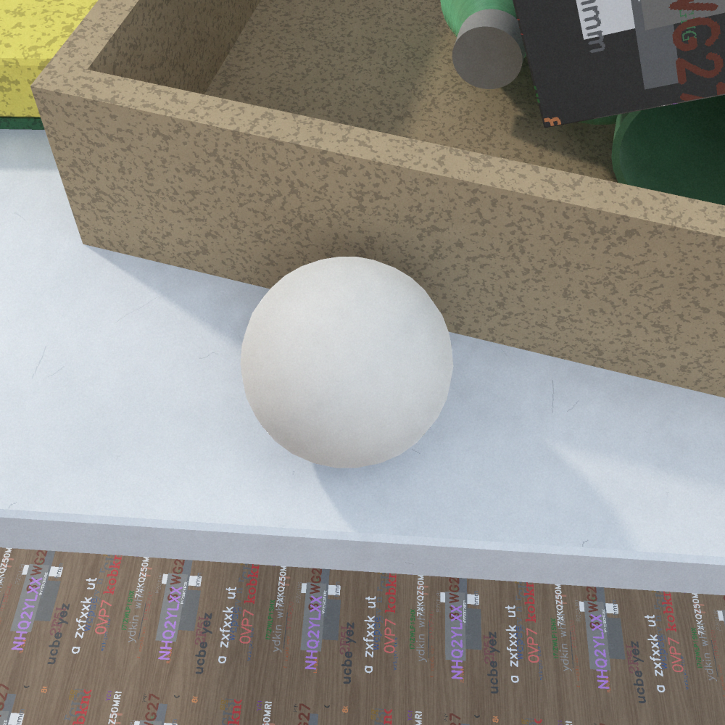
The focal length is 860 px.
(1) Please tell me the depth of the ball at (346, 362) as seen from the camera. Tell me briefly.
Solution: Roughly 9.4 inches from the viewpoint.
(2) camera to the spot at (454, 72) distance pls
Answer in a sentence.
Solution: It's about 16.0 inches away.
(3) Range to the spot at (425, 77)? Tell me briefly.
Solution: 15.9 inches or so.
(4) From this vantage point, how far off is the spot at (425, 375)? Tell me briefly.
Solution: Approximately 9.7 inches.
(5) Find the distance between the spot at (506, 22) and the camera. Tell me briefly.
Solution: About 13.9 inches.
